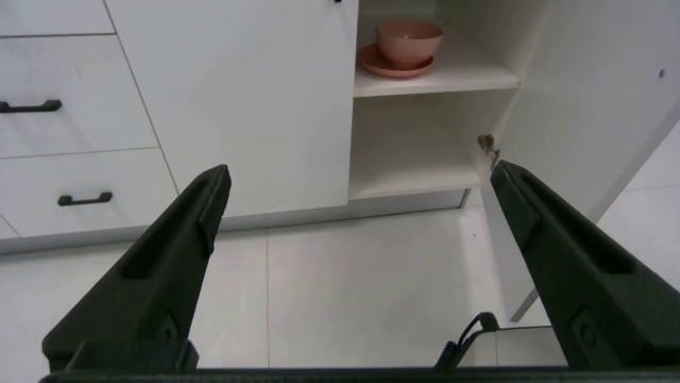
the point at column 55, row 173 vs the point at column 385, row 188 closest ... The point at column 55, row 173.
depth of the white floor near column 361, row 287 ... 81 cm.
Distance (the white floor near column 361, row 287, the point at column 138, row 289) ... 77 cm.
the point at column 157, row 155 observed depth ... 69 cm.
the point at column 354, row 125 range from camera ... 104 cm.
